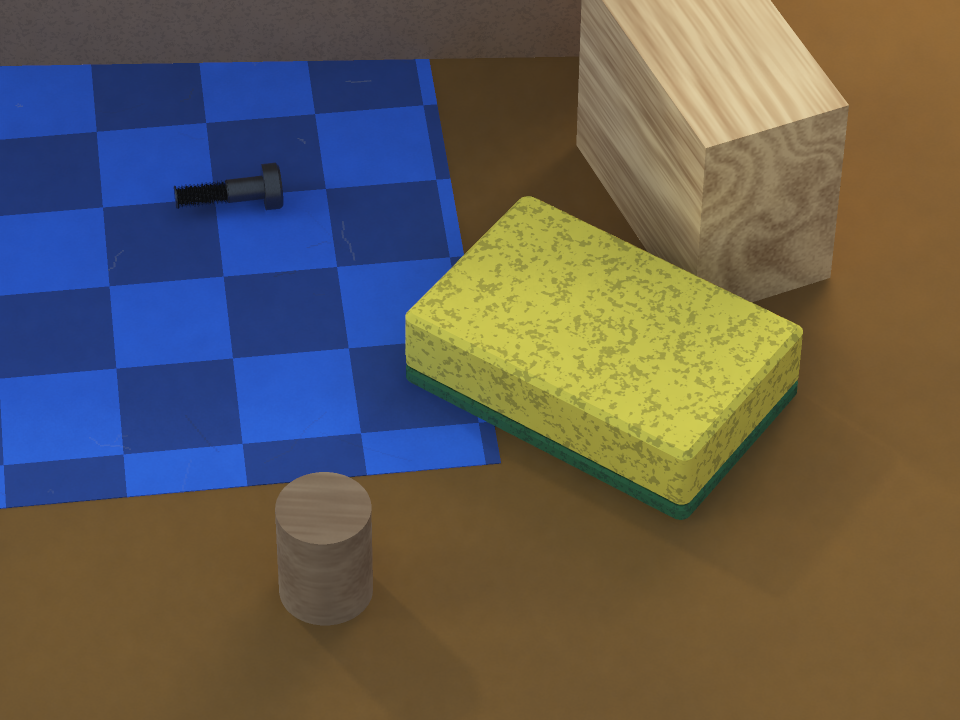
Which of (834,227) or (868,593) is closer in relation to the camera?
(868,593)

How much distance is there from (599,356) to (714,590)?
0.08 meters

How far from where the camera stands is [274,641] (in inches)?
42.55

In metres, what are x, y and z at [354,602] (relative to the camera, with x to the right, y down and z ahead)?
(-0.037, 0.071, 1.082)

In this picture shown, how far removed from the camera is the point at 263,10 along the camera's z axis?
123.9 centimetres

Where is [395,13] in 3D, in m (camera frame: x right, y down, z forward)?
(-0.028, -0.117, 1.242)

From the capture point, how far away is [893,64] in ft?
4.13

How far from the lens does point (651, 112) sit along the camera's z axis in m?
1.15

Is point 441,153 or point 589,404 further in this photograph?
point 441,153

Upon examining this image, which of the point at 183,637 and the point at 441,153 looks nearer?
the point at 183,637

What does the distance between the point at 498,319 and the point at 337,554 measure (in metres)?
0.11

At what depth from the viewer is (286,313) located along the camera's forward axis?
1.17 meters

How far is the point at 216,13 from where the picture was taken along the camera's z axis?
1.24 meters

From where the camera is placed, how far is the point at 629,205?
119.7 cm

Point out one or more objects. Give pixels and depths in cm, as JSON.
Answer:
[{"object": "block", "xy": [714, 138], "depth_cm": 112.2}, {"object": "sponge", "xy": [603, 355], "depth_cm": 112.0}]

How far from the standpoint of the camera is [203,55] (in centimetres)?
125.3

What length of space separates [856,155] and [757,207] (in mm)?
90

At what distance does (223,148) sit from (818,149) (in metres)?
0.21
